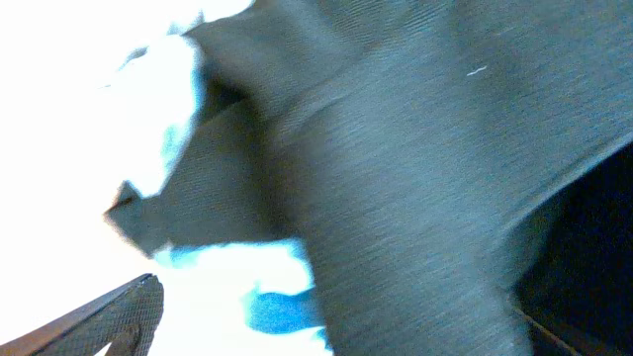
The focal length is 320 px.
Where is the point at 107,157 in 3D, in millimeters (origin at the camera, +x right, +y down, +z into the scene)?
(-161, -16, 244)

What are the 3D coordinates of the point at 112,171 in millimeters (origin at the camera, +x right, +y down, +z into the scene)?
(-158, -6, 245)

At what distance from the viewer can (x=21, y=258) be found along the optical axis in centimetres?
23.2

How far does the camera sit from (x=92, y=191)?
0.794 feet

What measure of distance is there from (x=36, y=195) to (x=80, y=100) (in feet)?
0.252

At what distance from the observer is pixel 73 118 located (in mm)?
237

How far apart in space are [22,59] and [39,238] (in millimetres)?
130

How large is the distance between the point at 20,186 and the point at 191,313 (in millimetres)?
157

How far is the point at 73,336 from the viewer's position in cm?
6.2

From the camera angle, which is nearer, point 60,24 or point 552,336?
point 552,336

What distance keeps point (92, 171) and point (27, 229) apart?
60 mm

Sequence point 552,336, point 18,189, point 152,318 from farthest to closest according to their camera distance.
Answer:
1. point 18,189
2. point 152,318
3. point 552,336

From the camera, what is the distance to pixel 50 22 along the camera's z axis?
233 mm

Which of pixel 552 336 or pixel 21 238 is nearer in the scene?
pixel 552 336

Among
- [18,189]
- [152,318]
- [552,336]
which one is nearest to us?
[552,336]

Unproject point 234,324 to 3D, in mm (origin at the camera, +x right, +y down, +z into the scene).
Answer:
(-71, 125, 274)

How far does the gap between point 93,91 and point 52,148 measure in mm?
51

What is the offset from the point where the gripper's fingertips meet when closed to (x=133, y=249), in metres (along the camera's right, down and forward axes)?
(-0.144, 0.022, 0.155)

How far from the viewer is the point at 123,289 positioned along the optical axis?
80mm

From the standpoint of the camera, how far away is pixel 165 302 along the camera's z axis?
25.8cm

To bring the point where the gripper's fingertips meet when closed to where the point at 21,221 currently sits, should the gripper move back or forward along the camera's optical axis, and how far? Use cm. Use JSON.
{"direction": "forward", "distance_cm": 13.6}

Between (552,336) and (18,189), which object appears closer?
(552,336)

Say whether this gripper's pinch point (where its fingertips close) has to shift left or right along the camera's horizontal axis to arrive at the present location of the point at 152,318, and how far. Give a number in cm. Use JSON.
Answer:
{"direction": "left", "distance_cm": 4.6}

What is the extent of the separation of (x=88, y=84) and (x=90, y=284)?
0.152m

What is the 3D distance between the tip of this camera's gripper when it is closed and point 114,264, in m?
0.222

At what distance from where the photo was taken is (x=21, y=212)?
231 millimetres

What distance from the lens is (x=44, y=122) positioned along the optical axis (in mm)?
233
